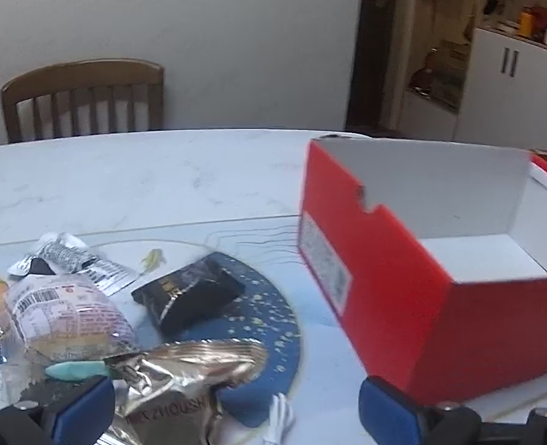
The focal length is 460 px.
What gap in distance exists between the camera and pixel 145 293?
12.70 inches

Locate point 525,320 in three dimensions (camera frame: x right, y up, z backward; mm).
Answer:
(155, -55, -245)

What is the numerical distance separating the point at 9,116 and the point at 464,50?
8.130ft

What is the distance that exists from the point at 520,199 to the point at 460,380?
308mm

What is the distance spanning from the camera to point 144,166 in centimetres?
57.0

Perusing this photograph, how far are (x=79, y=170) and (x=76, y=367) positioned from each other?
14.84 inches

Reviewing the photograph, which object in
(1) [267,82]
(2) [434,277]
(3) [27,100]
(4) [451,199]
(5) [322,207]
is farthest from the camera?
(1) [267,82]

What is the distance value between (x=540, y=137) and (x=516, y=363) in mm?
2141

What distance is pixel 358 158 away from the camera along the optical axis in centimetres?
40.1

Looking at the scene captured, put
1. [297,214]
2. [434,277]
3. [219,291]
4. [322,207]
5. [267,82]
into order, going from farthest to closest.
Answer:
[267,82], [297,214], [322,207], [219,291], [434,277]

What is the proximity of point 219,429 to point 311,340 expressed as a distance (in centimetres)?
10.4

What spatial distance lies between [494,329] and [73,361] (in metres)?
0.247

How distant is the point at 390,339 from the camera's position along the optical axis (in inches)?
10.54

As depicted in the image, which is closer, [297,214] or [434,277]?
[434,277]

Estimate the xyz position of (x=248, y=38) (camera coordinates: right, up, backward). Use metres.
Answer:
(-0.067, 0.543, -1.271)

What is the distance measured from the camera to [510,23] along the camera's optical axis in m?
2.265

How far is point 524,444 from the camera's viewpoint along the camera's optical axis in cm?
7.1

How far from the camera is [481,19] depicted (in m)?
2.296

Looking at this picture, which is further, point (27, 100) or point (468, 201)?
point (27, 100)

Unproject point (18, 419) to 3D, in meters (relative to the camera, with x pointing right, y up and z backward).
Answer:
(-0.051, -0.039, -0.076)

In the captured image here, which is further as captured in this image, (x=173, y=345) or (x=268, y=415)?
(x=268, y=415)

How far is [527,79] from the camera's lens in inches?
79.13

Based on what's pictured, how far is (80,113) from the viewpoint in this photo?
1185 millimetres
